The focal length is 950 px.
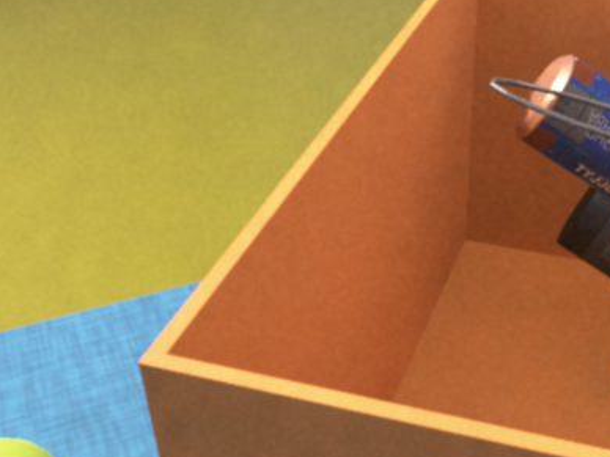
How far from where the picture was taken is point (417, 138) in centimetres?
51.1

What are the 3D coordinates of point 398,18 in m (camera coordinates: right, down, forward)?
(0.279, -0.626, 2.855)

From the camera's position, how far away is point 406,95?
1.559ft

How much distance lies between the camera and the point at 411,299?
56.1cm

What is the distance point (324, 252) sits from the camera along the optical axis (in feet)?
1.302

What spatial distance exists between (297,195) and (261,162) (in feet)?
6.000

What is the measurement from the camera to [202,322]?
0.298m

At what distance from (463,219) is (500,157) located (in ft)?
0.177

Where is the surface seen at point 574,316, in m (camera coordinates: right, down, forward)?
(0.178, 0.058, 0.615)

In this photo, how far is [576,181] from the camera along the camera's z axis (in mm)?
634

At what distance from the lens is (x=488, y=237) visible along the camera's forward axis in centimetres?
68.6

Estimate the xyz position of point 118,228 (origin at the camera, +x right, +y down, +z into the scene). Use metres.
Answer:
(-0.371, 0.001, 1.985)

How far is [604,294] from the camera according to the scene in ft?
2.073

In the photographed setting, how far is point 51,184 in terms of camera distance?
2142 millimetres
